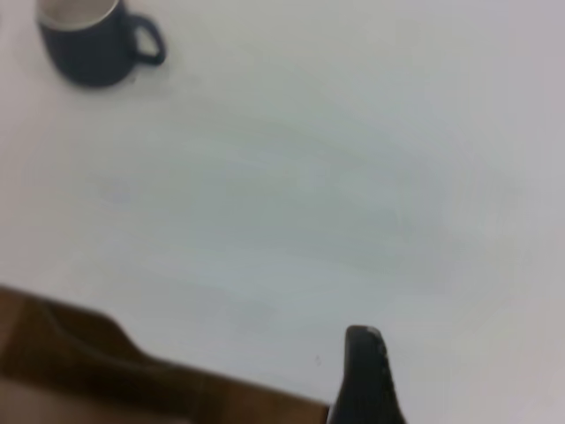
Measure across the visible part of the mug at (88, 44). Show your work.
True size ~ 11.7 cm
Endpoints: (44, 44), (164, 44)
Apparent size = 164 - 44 = 120 px
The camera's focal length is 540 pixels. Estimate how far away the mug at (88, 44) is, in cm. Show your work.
Distance = focal length * true size / apparent size = 540 * 11.7 / 120 = 52.6 cm
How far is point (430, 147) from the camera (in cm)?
57.2
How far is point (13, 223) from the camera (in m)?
0.520
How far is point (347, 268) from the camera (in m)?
0.511
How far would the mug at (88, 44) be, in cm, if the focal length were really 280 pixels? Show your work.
Distance = focal length * true size / apparent size = 280 * 11.7 / 120 = 27.3 cm
